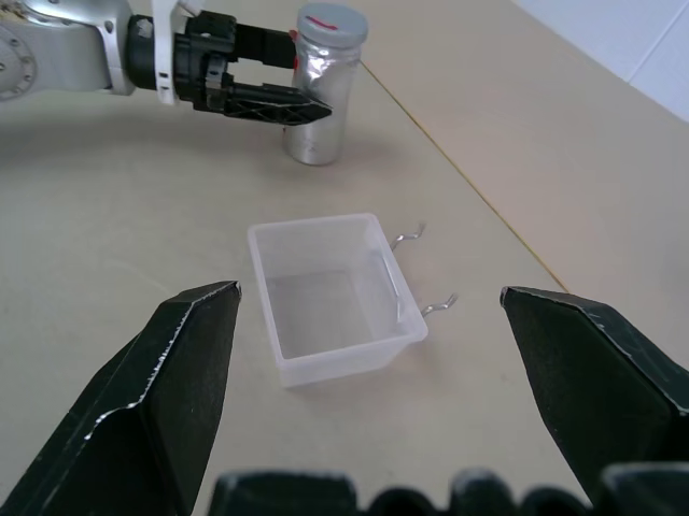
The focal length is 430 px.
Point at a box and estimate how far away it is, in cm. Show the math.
Pixel: (333, 295)
Edge pixels: (328, 217), (361, 372)
Size in pixels = √((361 − 328)² + (372 − 217)²) = 158 px
Real size ≈ 9.3 cm
Depth = focal length × real size ÷ size in pixels = 430 × 9.3 ÷ 158 = 25.3 cm
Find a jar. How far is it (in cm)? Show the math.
Pixel: (320, 90)
Edge pixels: (292, 80), (350, 88)
Size in pixels = √((350 − 292)² + (88 − 80)²) = 59 px
Real size ≈ 4.3 cm
Depth = focal length × real size ÷ size in pixels = 430 × 4.3 ÷ 59 = 31.3 cm
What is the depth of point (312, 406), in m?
0.213
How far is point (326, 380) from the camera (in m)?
0.224
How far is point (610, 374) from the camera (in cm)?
6.7
